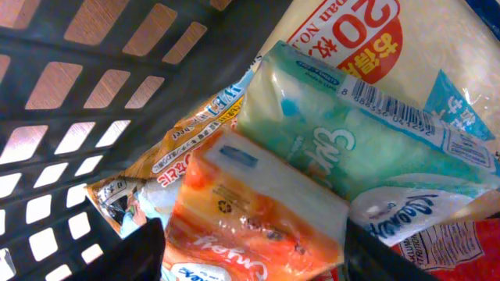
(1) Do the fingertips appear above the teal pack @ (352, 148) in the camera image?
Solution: No.
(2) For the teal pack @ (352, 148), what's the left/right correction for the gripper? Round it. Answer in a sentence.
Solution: Relative to the jaws, the side-to-side position of the teal pack @ (352, 148) is 3 centimeters to the right.
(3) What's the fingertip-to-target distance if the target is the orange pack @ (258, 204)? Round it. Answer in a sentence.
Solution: Measured from the fingertips, the orange pack @ (258, 204) is 3 centimeters away.
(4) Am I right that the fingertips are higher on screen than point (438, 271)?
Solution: Yes.
